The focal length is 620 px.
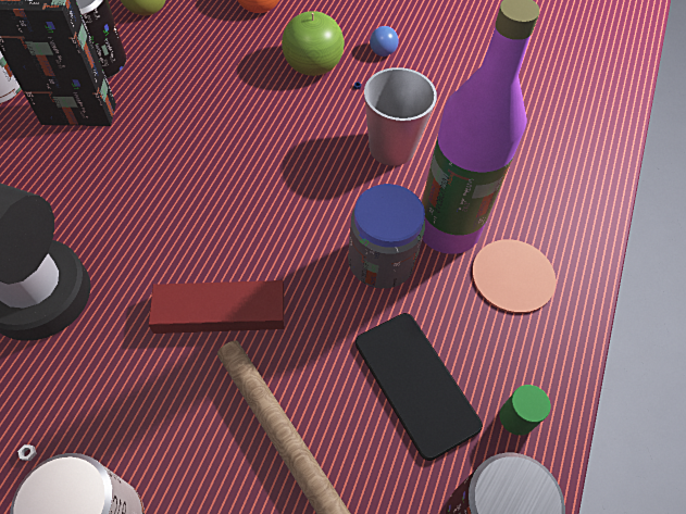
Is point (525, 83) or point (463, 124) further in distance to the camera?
point (525, 83)

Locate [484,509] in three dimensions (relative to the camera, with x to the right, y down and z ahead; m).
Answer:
(0.107, 0.191, 0.468)

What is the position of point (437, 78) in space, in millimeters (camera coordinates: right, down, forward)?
(131, -246, 856)

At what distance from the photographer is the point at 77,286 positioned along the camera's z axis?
0.638m

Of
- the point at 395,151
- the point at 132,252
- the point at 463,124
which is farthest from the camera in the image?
the point at 395,151

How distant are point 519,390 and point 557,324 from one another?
0.123 meters

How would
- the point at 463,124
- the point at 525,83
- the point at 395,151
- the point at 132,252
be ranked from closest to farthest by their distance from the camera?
the point at 463,124, the point at 132,252, the point at 395,151, the point at 525,83

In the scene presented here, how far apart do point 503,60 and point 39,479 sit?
48.6cm

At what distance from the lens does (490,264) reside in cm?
70.2

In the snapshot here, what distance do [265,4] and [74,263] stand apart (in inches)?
18.31

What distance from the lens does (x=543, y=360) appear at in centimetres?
64.9

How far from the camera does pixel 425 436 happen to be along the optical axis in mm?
596

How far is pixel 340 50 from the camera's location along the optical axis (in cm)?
81.4

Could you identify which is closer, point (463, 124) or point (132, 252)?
point (463, 124)

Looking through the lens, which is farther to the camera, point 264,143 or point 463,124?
point 264,143

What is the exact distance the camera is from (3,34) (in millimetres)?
667

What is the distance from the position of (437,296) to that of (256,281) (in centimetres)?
19.9

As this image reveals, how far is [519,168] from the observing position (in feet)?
2.556

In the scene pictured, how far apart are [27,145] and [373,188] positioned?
45.3cm

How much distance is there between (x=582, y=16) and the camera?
0.933m

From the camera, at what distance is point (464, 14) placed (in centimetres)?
92.6

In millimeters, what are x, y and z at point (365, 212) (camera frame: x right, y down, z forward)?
(23, -44, 615)

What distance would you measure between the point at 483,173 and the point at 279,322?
9.92 inches
